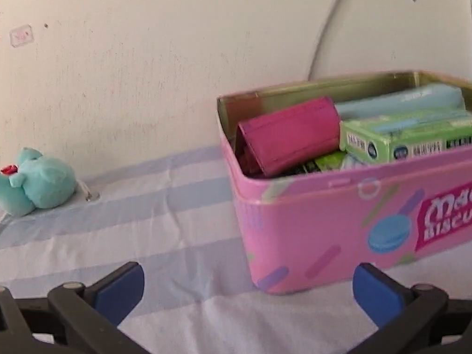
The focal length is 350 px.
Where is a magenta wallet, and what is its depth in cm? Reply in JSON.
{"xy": [277, 141], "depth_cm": 27.8}
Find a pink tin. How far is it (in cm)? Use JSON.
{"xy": [306, 229], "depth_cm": 16.6}
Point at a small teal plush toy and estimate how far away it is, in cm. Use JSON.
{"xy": [41, 183], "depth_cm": 30.8}
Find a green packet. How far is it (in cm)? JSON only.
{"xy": [386, 138], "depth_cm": 22.5}
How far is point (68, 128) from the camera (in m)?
0.404
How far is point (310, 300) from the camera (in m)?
0.176
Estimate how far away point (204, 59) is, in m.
0.415
